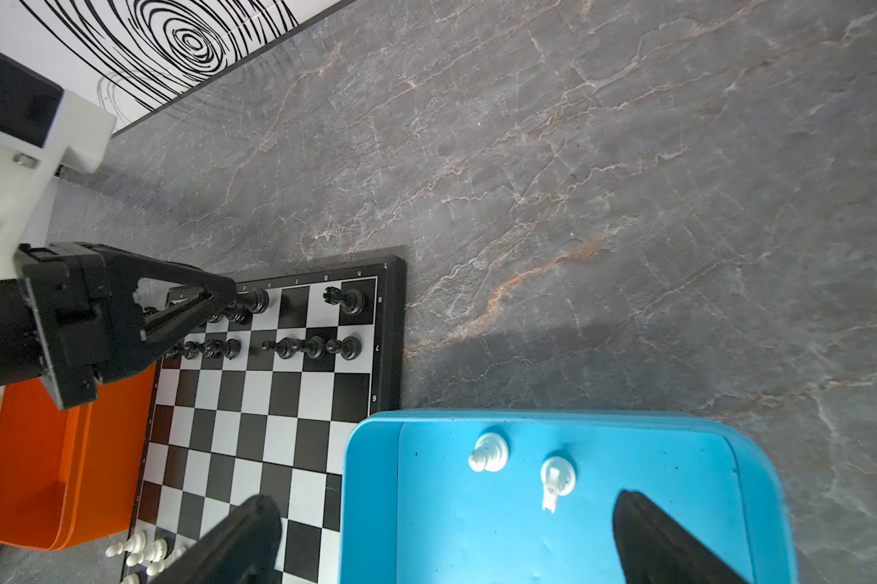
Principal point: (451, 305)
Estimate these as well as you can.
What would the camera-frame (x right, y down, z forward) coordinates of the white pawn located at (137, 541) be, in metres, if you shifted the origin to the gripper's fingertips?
-0.268, 0.139, 0.212

